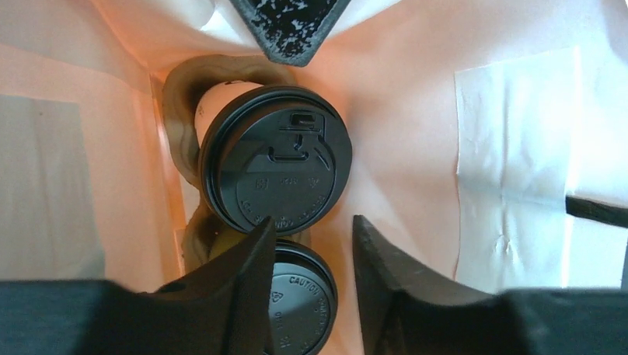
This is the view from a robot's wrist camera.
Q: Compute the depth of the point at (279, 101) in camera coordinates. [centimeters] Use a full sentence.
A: Measured from the camera, the point at (279, 101) is 18.1 centimeters away.
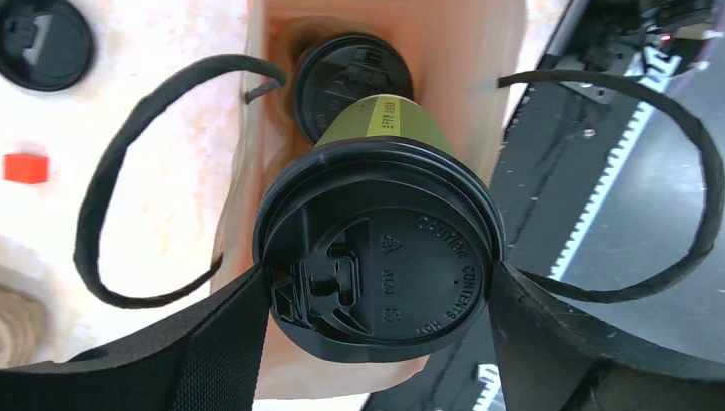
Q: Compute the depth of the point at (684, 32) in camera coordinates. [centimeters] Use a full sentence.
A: Measured from the camera, the point at (684, 32) is 43.2 centimeters away.
